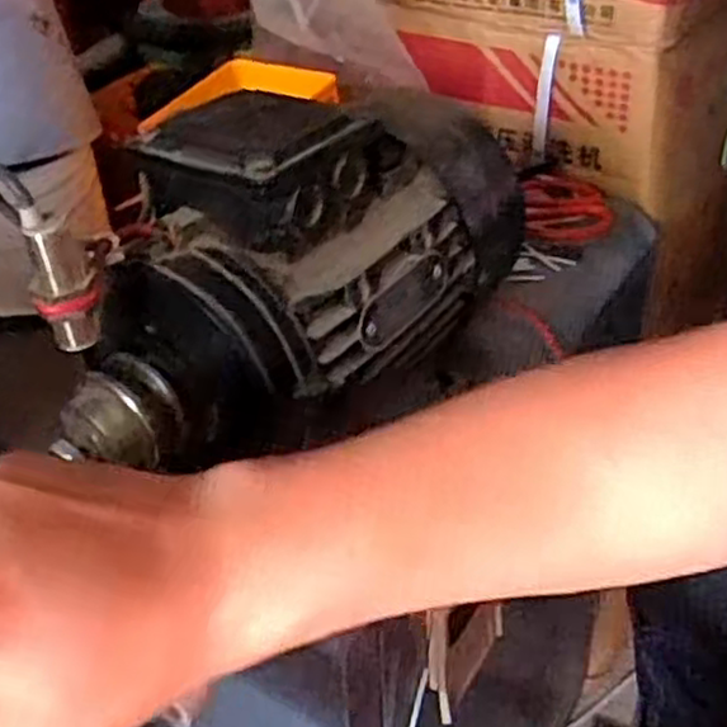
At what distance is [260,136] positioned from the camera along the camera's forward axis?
1.288 ft

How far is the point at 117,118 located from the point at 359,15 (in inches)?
7.72

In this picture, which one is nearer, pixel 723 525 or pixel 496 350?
pixel 723 525

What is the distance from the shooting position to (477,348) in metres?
0.55

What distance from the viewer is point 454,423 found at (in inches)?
11.70

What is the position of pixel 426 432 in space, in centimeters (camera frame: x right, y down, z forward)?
(2.1, 2.2, 29.5)

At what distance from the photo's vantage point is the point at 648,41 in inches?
23.06

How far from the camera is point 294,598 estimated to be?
10.33 inches

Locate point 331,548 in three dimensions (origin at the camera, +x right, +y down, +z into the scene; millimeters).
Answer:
(-9, 53, 267)

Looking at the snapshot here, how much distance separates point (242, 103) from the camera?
42.5 cm

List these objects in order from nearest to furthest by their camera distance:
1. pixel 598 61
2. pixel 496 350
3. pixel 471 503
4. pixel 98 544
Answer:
pixel 98 544 < pixel 471 503 < pixel 496 350 < pixel 598 61

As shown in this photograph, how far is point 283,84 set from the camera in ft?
1.98

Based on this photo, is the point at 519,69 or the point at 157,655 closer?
the point at 157,655

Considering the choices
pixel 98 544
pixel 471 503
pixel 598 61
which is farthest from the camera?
pixel 598 61

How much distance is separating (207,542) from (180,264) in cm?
16.0

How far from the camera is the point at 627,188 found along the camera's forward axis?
0.67 metres

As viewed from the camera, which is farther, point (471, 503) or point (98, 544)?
point (471, 503)

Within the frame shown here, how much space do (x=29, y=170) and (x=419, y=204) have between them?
245 millimetres

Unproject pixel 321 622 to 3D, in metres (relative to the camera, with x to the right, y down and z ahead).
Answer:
(-0.012, 0.074, 0.268)

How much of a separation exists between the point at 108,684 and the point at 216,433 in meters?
0.19

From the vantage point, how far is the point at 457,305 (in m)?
0.48

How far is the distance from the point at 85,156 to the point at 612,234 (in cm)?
37.4

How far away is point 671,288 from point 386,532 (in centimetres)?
55.9
